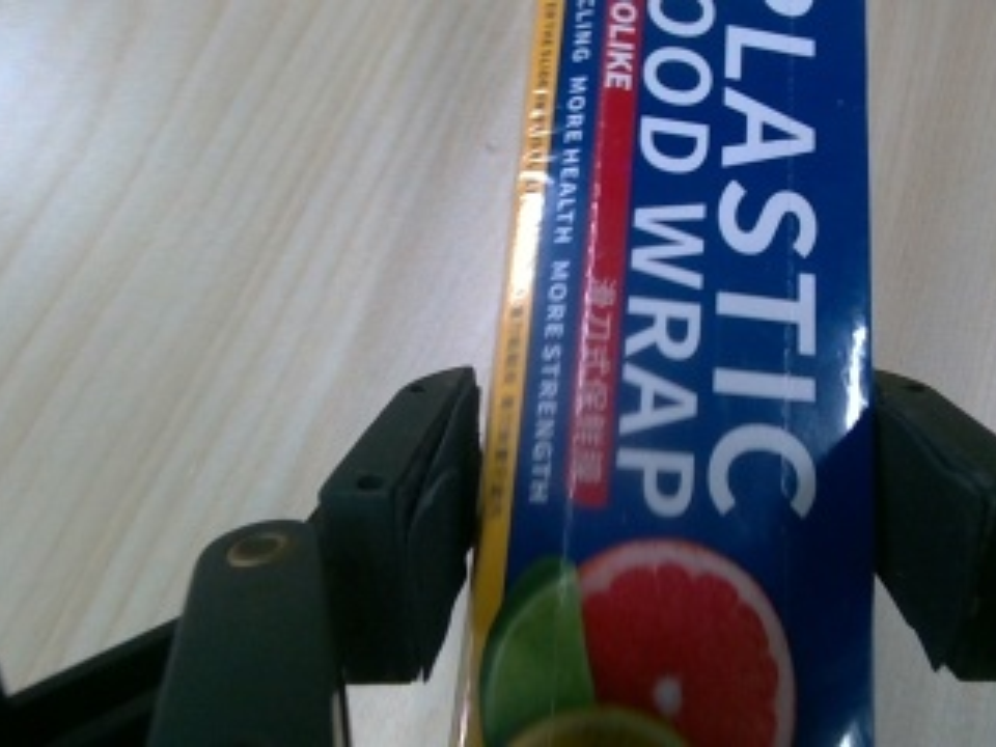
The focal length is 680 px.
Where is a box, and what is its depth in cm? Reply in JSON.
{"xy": [673, 580], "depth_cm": 7.6}
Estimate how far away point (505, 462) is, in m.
0.081
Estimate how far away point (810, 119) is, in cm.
9.2
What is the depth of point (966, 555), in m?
0.069
